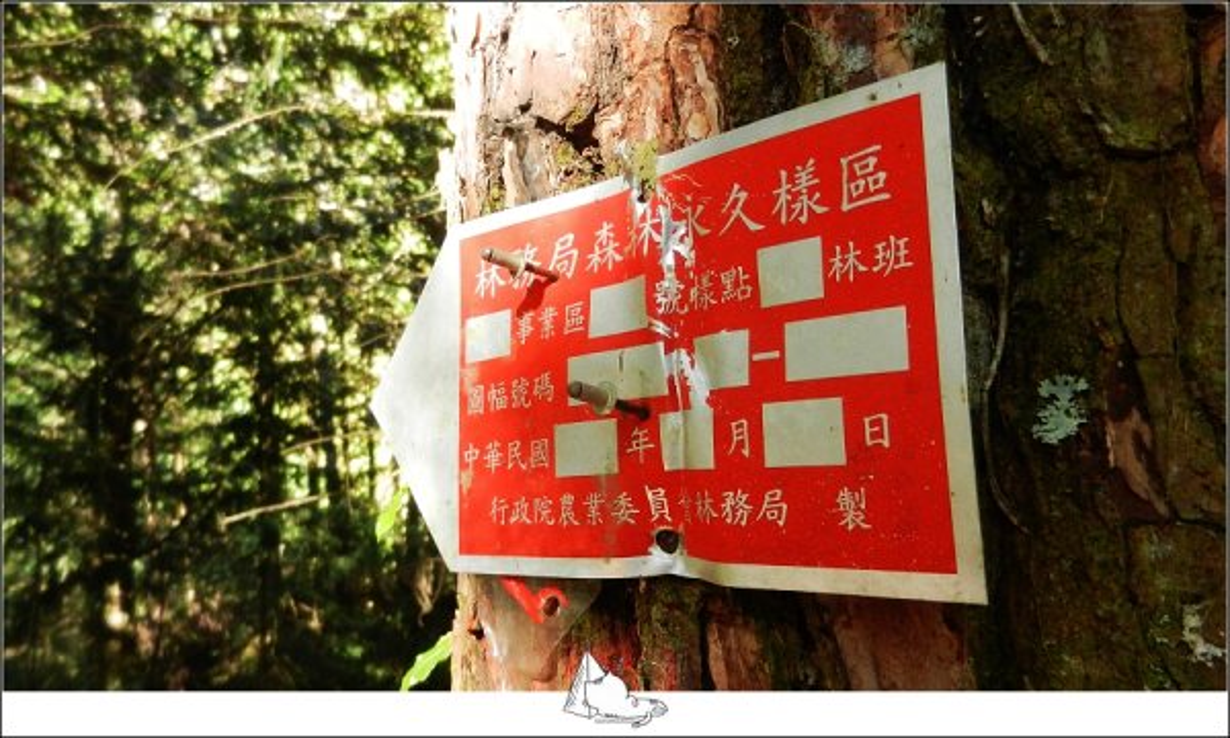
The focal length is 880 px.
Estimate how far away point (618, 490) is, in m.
0.398
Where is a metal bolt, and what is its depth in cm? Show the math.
Position in the image: (605, 398)
Opposite edges: (568, 386), (648, 415)
Apparent span = sqrt((648 - 568)^2 + (415 - 386)^2) = 85 px
Real span ≈ 3.8 cm
Depth = focal length * real span / apparent span = 880 * 3.8 / 85 = 39.3 cm
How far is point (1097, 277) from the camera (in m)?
0.350
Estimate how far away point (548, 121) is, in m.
0.466
